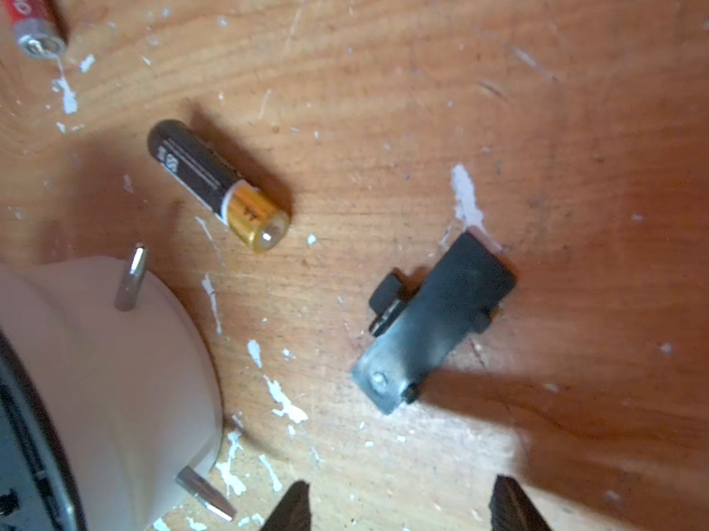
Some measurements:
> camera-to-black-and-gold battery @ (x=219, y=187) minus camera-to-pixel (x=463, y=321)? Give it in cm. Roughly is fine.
2 cm
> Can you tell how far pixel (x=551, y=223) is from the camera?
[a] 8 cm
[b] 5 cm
a
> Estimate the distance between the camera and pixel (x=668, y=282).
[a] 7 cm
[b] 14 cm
a
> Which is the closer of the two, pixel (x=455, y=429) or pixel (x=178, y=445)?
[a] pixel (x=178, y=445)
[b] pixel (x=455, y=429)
b
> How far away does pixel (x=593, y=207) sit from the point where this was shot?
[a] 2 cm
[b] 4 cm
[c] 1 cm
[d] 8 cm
d
